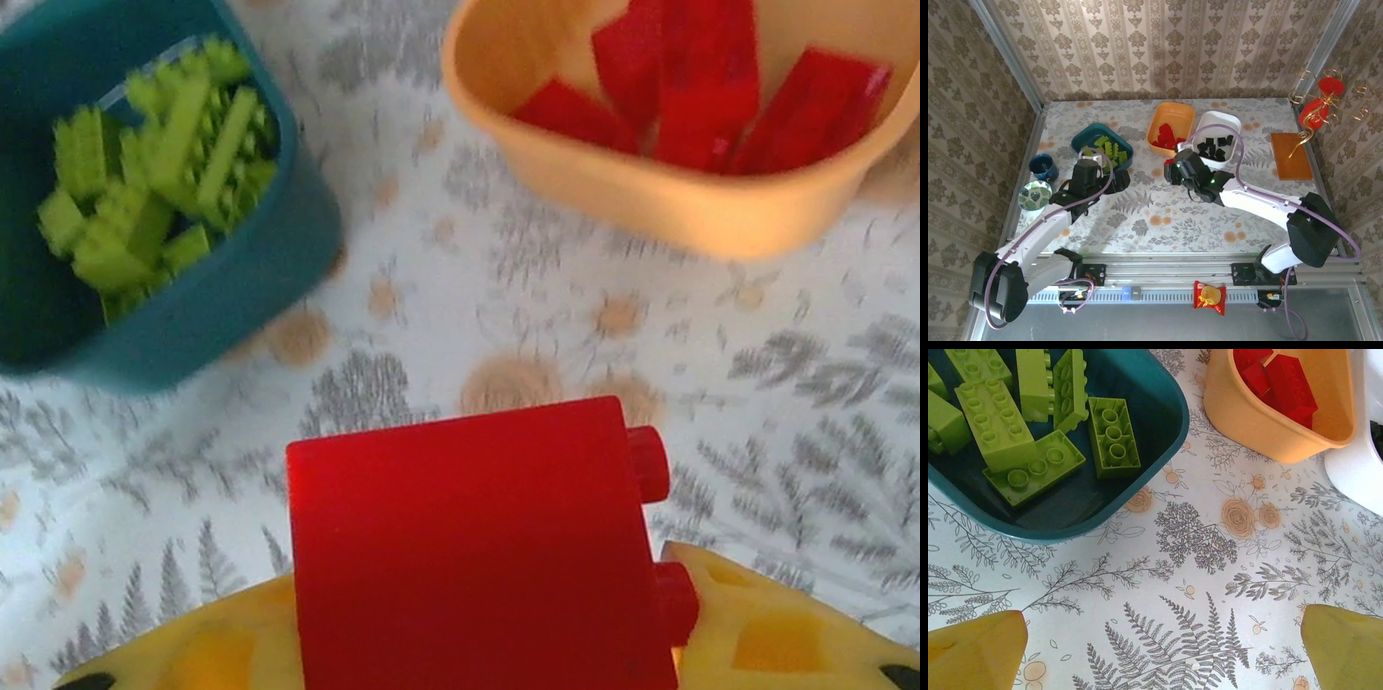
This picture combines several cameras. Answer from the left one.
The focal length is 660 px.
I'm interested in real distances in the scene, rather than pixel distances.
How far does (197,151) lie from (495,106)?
15.5 centimetres

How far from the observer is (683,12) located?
22.7cm

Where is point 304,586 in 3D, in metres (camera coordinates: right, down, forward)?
(-0.016, 0.025, 0.068)

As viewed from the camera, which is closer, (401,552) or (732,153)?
(401,552)

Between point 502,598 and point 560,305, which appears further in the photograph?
point 560,305

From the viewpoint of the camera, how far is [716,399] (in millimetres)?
230

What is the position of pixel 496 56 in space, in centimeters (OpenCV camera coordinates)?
(1.5, -11.8, 26.9)

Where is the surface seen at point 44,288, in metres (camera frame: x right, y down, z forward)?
(-0.204, -0.028, 0.328)

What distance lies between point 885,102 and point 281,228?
23.2 centimetres

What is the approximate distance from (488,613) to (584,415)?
23 millimetres

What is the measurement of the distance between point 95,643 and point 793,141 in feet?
1.116

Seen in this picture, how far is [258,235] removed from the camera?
25.2cm

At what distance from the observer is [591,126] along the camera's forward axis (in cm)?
26.0

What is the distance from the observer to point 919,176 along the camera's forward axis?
0.767 ft

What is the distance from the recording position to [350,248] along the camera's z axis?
31.2cm

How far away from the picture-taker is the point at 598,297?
0.260 m

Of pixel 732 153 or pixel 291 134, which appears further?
pixel 291 134

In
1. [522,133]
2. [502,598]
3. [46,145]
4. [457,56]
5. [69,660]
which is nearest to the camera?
[502,598]

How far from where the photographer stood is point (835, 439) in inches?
8.33

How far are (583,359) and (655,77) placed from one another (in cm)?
11.3

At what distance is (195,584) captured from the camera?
0.895 ft

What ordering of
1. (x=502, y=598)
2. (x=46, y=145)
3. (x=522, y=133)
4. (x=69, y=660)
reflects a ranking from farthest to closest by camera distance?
1. (x=46, y=145)
2. (x=69, y=660)
3. (x=522, y=133)
4. (x=502, y=598)

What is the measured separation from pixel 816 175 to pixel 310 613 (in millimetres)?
176
